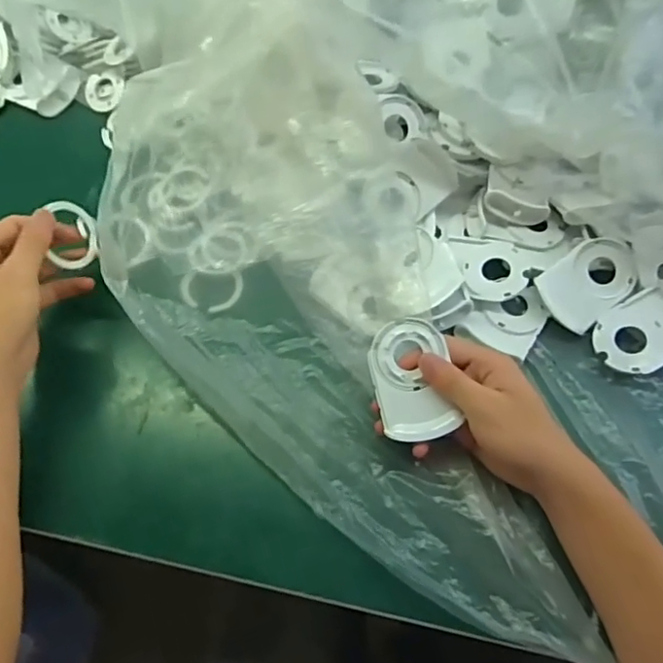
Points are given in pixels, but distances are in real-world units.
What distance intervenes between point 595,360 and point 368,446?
0.198 m

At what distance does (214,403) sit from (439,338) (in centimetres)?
17.2

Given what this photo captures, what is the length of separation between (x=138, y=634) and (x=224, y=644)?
55.2cm

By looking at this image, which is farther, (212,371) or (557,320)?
(557,320)

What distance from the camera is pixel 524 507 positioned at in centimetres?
40.3

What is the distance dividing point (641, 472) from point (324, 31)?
16.56 inches

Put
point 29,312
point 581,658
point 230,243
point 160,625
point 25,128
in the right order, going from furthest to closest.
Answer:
point 160,625, point 25,128, point 230,243, point 29,312, point 581,658

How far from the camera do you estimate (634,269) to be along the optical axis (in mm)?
467

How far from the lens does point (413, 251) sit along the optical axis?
46.1 cm

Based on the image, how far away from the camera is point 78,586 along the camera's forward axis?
0.967 m

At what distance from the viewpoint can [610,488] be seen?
358 mm

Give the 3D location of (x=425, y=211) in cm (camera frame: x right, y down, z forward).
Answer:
(8.3, -10.6, 49.6)

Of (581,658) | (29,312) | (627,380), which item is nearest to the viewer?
(581,658)

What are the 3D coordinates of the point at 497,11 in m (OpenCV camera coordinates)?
(0.152, -0.294, 0.517)

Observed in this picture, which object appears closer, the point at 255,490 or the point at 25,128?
the point at 255,490

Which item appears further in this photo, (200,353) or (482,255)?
(482,255)

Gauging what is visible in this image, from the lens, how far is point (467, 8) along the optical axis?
0.490 meters

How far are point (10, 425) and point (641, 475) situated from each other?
0.442 metres

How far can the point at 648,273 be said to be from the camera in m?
0.463

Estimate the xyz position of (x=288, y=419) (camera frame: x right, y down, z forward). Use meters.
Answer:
(-0.032, 0.065, 0.419)

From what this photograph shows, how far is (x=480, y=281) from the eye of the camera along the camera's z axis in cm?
47.0

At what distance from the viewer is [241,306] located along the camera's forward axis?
0.467 metres

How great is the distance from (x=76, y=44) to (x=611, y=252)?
566 mm
